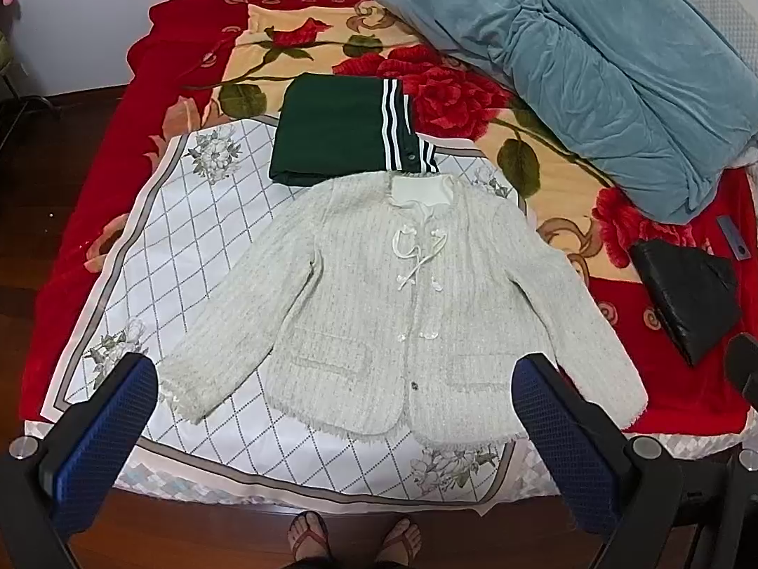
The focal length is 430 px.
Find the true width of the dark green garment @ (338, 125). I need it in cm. Around 29.1 cm.
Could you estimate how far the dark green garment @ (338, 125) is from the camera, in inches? Around 35.5 in.
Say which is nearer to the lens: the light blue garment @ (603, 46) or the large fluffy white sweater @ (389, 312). The large fluffy white sweater.
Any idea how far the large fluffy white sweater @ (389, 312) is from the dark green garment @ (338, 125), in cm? Around 41.0 cm.
